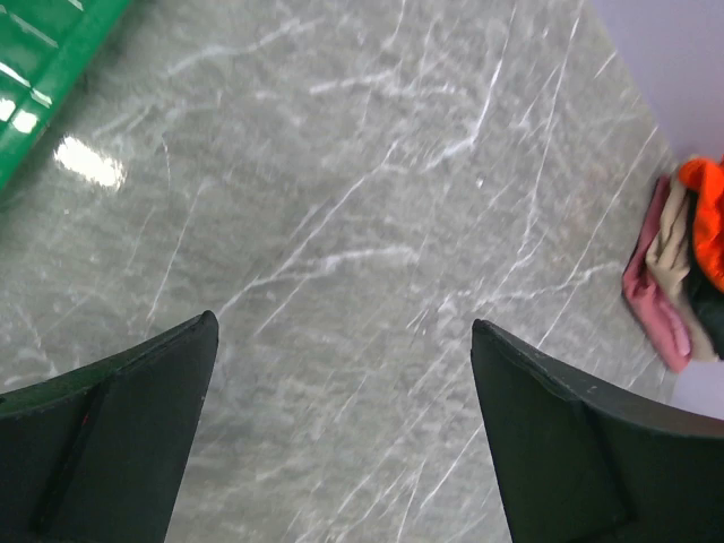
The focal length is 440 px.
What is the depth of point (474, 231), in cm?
44.1
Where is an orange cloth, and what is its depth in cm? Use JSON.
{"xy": [703, 175], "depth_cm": 56.6}
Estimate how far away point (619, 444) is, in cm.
6.4
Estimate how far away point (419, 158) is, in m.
0.394
